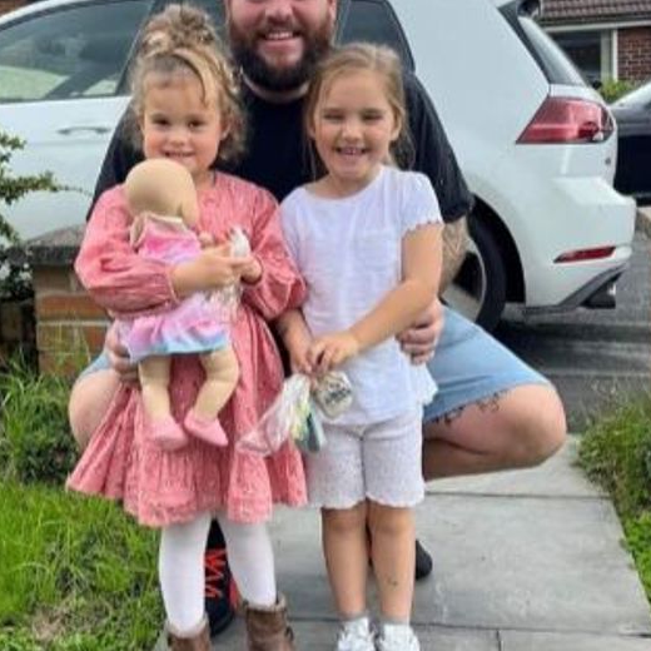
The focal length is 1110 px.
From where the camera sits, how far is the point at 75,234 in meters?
3.79

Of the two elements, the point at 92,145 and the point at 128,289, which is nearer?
the point at 128,289

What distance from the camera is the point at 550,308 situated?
5.10 m

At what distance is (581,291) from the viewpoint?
5.02m

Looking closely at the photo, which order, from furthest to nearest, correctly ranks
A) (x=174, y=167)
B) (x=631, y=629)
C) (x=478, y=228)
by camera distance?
(x=478, y=228) → (x=631, y=629) → (x=174, y=167)

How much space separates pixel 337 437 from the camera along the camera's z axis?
2.33 metres

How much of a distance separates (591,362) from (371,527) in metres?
3.21

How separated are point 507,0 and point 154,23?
10.0 feet

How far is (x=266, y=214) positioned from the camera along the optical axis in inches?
92.7

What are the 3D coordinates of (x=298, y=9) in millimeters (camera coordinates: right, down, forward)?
(-62, -728, 2563)

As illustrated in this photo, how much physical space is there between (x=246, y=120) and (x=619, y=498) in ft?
5.61

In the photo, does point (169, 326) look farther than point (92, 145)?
No

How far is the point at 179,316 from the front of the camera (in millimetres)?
2139

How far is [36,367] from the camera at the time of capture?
3.96 meters

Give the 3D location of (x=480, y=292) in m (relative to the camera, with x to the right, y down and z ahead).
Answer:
(0.70, -0.15, 5.04)

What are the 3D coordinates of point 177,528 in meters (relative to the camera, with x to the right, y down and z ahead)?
(-0.30, 0.41, 2.27)

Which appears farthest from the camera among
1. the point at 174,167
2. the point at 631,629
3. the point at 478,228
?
the point at 478,228

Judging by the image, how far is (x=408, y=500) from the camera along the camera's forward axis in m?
2.34

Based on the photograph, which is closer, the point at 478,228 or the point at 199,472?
the point at 199,472

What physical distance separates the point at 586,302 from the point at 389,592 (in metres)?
3.11

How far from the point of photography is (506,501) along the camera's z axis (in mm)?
3460

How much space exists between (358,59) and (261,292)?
51cm

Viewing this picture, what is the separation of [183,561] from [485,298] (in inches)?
117
